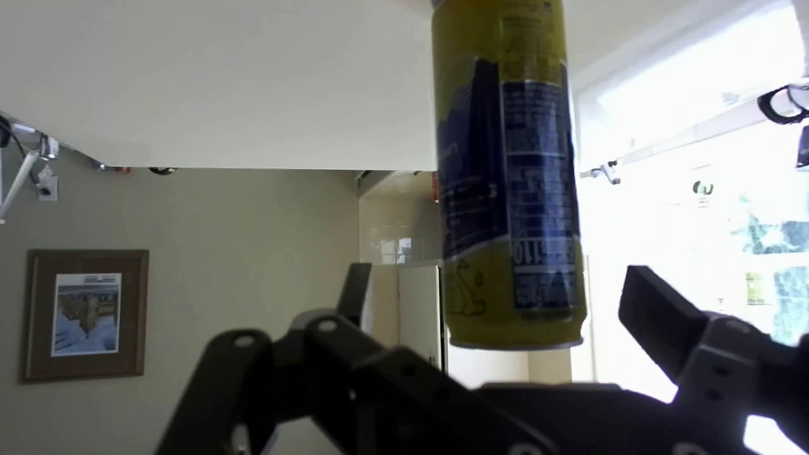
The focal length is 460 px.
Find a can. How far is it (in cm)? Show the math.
Position in the image: (509, 177)
Endpoints: (438, 177), (574, 171)
Size in pixels = sqrt((574 - 438)^2 + (177 - 171)^2) = 136 px
True size ≈ 5.3 cm
Depth = focal length * true size / size in pixels = 460 * 5.3 / 136 = 17.9 cm
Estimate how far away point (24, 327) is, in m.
2.14
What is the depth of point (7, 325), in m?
2.13
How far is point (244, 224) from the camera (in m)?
2.45
